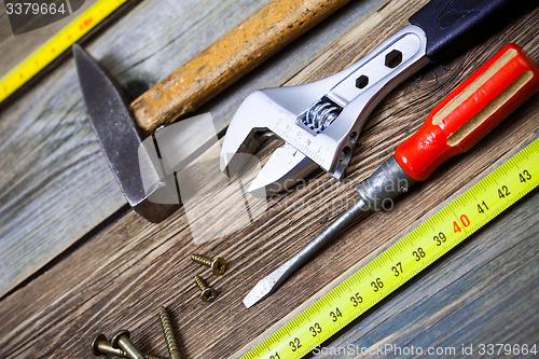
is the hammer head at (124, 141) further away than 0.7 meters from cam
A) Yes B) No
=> B
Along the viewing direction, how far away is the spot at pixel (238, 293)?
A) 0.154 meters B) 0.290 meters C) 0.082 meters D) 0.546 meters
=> B
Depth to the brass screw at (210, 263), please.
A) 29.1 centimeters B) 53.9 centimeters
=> A
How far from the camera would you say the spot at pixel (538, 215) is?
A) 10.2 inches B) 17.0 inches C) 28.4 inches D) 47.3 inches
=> A
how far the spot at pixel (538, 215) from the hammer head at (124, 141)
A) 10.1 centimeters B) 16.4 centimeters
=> B
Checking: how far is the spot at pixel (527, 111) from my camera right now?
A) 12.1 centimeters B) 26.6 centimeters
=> B
